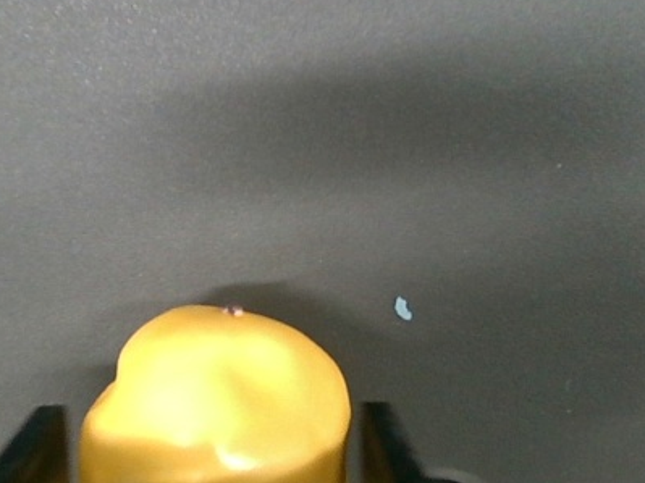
I want to know how far the potato at pixel column 219, row 446 is from the camera. No need to be exact. roughly 0.12 metres
I want to know how far the surface at column 10, row 183 is from the camera. No need to be exact. roughly 0.15 metres
I want to know how far the surface at column 417, row 222 is from the camera. No need to be exact. roughly 0.16 metres
I want to know how far the surface at column 424, row 233 is from the camera. No need to be exact. roughly 0.16 metres
I want to know how far the surface at column 75, row 294 is from the camera. No need to be exact. roughly 0.16 metres
I want to know how far the surface at column 201, row 352 is from the camera. No need to be exact. roughly 0.13 metres
